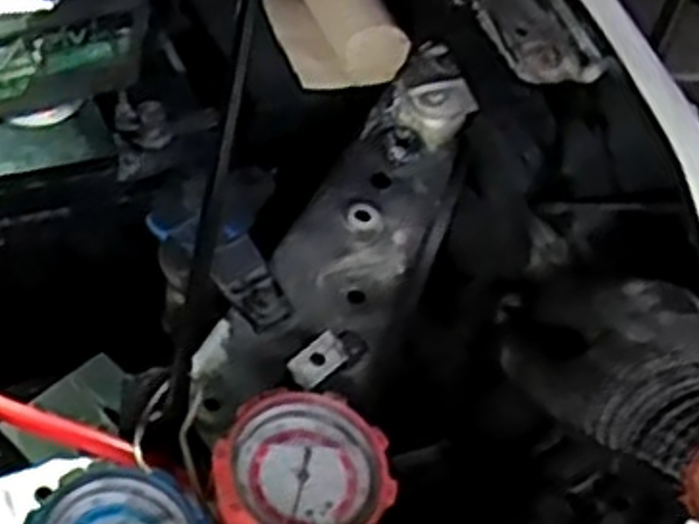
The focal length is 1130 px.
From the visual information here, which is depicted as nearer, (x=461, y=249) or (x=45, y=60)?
(x=45, y=60)

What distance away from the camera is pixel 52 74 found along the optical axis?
0.598m

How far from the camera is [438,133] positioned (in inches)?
26.32

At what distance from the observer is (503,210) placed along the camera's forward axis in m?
0.650

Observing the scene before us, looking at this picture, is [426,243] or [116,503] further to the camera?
[426,243]

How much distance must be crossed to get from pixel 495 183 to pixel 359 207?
0.263 feet

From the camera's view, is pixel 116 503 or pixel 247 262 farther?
pixel 247 262

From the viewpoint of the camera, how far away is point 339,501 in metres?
0.457

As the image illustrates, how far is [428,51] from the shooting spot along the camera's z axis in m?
0.697

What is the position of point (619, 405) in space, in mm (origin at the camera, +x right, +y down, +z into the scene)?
(117, 63, 510)

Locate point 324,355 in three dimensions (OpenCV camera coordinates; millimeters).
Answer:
(-13, 46, 560)

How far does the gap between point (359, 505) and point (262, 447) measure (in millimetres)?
45

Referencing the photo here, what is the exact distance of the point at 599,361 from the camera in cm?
52.2

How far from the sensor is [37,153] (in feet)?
1.938

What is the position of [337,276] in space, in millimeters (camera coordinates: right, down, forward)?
(-7, 8, 611)

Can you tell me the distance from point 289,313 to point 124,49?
171mm

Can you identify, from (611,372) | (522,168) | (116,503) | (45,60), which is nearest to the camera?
(116,503)

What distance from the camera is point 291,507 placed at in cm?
45.1

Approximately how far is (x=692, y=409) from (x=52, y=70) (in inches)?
14.12

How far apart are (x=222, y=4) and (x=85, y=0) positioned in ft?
0.632

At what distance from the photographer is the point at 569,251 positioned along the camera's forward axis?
0.646 meters

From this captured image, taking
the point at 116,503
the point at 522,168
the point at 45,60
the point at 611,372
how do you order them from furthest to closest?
the point at 522,168 → the point at 45,60 → the point at 611,372 → the point at 116,503

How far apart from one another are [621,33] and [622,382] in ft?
0.639
